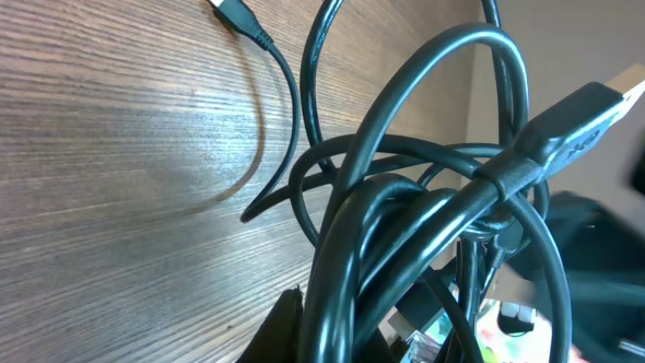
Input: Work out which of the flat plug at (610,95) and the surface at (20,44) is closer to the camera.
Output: flat plug at (610,95)
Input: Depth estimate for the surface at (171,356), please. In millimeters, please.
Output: 207
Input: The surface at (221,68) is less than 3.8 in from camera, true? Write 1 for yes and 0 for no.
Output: 0
